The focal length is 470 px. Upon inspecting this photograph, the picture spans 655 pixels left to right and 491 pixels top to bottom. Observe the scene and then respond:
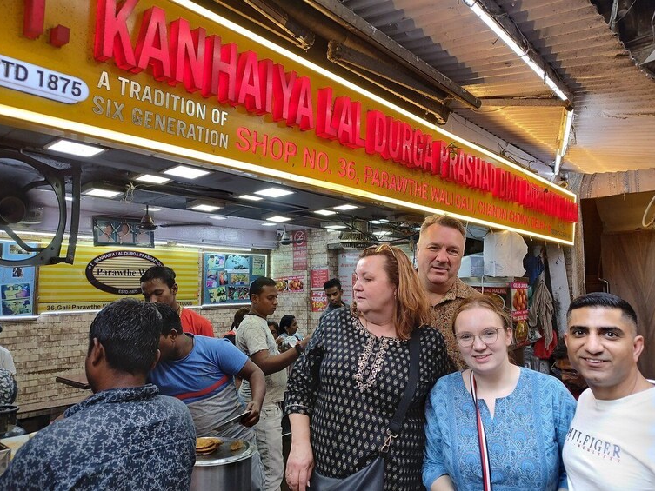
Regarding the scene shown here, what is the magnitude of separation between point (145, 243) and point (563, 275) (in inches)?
274

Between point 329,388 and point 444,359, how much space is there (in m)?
0.61

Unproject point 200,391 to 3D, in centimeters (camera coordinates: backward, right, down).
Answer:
(-302, -82, 94)

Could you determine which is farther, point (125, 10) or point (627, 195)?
point (627, 195)

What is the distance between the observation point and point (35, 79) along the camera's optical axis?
7.25ft

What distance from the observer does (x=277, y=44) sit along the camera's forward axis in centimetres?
340

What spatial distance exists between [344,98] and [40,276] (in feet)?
18.9

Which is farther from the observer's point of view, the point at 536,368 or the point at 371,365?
the point at 536,368

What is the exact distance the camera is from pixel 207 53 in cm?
281

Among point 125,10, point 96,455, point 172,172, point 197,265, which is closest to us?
point 96,455

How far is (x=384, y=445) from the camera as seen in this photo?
2.01 m

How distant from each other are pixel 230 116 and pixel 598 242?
7.88 metres

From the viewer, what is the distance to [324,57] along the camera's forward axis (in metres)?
4.04

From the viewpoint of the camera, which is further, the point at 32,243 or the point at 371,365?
the point at 32,243

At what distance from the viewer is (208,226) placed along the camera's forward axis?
9.19 meters

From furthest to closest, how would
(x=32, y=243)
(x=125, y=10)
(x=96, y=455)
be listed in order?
(x=32, y=243)
(x=125, y=10)
(x=96, y=455)

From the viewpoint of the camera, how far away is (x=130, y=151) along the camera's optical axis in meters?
2.62

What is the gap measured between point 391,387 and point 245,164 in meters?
1.73

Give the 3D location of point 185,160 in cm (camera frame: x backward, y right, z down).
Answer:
(-278, -84, -51)

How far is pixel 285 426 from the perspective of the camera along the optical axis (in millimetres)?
6209

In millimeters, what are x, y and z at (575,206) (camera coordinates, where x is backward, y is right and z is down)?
(-7758, 4092, -646)

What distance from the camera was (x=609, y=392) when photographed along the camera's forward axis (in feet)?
5.75

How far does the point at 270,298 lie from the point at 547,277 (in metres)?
5.52
